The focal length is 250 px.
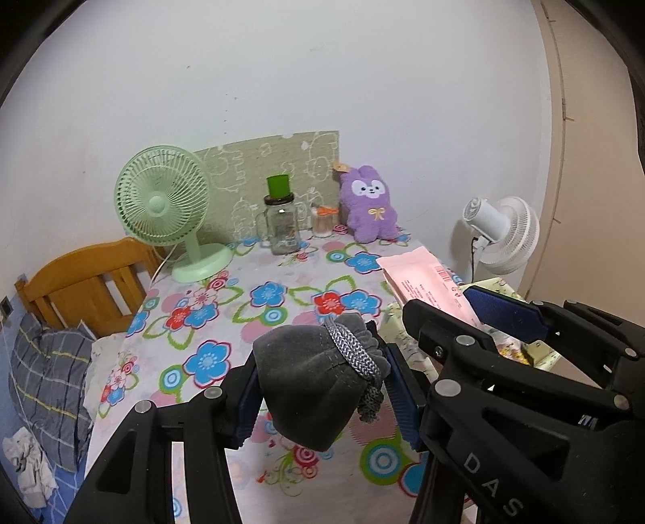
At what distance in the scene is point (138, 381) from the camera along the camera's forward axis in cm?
29.4

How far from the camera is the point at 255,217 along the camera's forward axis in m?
0.668

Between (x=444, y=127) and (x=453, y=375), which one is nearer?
(x=453, y=375)

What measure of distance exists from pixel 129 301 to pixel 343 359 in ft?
2.913

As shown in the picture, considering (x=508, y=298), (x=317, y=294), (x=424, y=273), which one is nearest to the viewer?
(x=508, y=298)

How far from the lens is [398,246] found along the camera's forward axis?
23.53 inches

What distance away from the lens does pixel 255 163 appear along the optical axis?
0.587m

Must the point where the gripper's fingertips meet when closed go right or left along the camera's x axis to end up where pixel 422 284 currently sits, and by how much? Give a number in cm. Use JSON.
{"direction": "right", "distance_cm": 5.5}

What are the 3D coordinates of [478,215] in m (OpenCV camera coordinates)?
(0.469, -0.202, 0.637)

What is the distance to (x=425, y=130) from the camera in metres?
0.619

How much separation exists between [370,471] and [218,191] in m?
0.688

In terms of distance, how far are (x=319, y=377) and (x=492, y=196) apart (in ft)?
3.438

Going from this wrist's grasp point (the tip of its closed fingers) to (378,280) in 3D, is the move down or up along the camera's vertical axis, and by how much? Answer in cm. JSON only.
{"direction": "up", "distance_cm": 3.7}

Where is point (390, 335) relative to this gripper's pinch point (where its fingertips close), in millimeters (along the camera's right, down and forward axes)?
(71, 23, 126)

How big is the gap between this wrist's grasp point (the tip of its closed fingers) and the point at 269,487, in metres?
0.199

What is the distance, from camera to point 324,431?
0.084 metres

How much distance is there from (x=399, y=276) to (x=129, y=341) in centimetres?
50.0

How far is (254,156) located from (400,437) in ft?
2.199

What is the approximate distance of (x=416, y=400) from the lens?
0.218 feet

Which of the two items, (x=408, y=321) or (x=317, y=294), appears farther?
(x=317, y=294)

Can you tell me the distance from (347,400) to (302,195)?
0.652 meters

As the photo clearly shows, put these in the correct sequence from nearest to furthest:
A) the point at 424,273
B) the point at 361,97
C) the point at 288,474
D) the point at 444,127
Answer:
the point at 424,273 → the point at 288,474 → the point at 361,97 → the point at 444,127

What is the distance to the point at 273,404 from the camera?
0.283 feet

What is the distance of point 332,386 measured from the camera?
0.087 metres

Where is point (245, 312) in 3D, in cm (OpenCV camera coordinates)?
(-14.3, 5.5, 42.7)

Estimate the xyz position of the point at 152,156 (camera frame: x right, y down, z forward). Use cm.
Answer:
(-31.6, -23.0, 33.1)

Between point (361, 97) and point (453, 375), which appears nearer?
point (453, 375)
